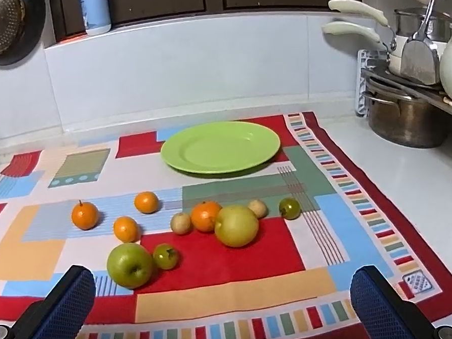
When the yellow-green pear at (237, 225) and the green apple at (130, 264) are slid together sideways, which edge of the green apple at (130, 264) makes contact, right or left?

right

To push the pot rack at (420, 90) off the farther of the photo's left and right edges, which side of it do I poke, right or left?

right

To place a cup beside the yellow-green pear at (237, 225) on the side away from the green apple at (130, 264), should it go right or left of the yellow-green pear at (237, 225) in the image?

right

